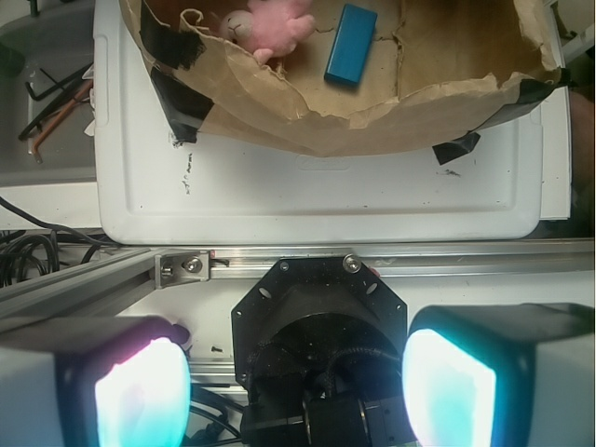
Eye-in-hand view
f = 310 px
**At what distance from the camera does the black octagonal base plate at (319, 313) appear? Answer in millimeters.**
roughly 196 millimeters

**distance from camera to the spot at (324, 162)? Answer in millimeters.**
roughly 266 millimeters

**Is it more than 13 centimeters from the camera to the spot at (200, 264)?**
yes

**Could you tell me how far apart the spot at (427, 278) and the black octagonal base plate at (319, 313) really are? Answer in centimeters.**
roughly 12.7 centimeters

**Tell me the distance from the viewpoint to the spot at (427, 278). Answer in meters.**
roughly 0.267 meters

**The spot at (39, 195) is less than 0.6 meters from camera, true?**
yes

